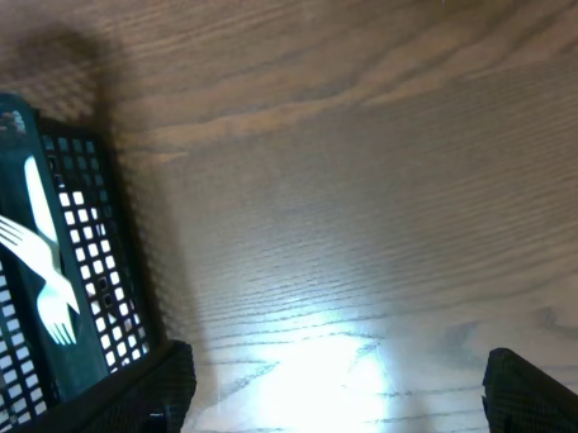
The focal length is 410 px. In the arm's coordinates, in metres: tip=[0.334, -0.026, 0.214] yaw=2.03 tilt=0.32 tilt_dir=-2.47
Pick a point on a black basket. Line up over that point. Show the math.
Black basket: at (17, 374)
Going straight down, the gripper lands at: (357, 238)
Offset right in the image ≈ -0.269 m
Offset up in the image ≈ -0.109 m
Image right, in the arm's axes = (cos(yaw), sin(yaw)) = (cos(2.03), sin(2.03)) = (-0.443, 0.896)
Image up, in the arm's axes = (-sin(yaw), cos(yaw)) = (-0.896, -0.443)
Move = offset right × image right + offset up × image up = -0.269 × (-0.443, 0.896) + (-0.109) × (-0.896, -0.443) = (0.217, -0.193) m
Target = tip + move = (0.334, -0.026) + (0.217, -0.193) = (0.551, -0.219) m
Length of the move = √(0.217² + (-0.193)²) = 0.290 m
Lined up to begin with (within 0.02 m)? 0.290 ≥ 0.02, so no
